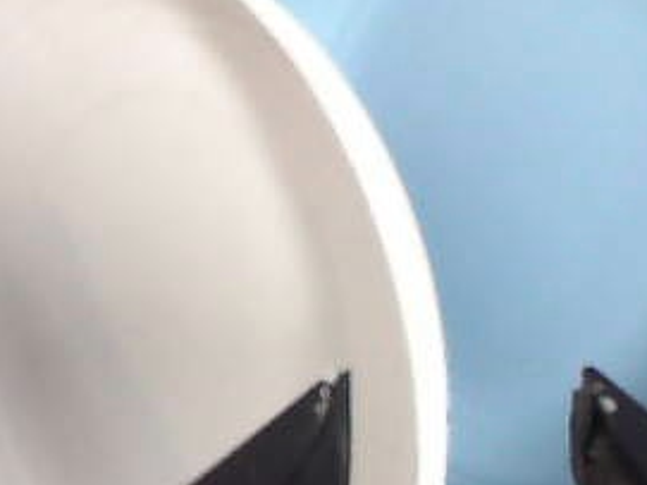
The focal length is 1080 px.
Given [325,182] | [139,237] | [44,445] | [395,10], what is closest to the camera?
[325,182]

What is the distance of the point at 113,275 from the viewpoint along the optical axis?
28.2 centimetres

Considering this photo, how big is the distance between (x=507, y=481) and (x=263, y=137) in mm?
145

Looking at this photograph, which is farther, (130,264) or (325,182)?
(130,264)

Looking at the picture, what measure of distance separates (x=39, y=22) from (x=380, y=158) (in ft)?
0.352

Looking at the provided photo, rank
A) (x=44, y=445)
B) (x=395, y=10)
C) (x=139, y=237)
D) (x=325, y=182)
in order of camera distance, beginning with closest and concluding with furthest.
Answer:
(x=325, y=182) < (x=139, y=237) < (x=44, y=445) < (x=395, y=10)

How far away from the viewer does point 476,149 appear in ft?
1.107

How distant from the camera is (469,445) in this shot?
0.339 m

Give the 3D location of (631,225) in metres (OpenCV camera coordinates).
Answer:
(0.089, -0.005, 0.305)

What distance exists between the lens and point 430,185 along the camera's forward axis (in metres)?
0.349

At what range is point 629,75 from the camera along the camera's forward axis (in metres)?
0.303

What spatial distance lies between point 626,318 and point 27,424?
0.545ft

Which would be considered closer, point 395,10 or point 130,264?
point 130,264

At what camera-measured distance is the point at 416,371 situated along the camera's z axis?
0.193 metres

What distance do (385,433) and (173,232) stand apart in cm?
8.7

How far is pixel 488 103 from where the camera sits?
0.333 metres

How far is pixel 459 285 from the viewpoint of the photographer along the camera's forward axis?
0.345 metres

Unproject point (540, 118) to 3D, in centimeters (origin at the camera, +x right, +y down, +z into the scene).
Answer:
(6.6, -3.8, 32.3)

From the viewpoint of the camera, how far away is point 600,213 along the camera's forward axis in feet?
1.024

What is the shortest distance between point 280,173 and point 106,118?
0.188 feet

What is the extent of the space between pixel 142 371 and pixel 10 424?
0.047 meters

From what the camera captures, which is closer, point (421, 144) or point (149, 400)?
point (149, 400)

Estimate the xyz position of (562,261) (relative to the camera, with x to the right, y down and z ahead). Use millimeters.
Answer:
(72, 6, 321)
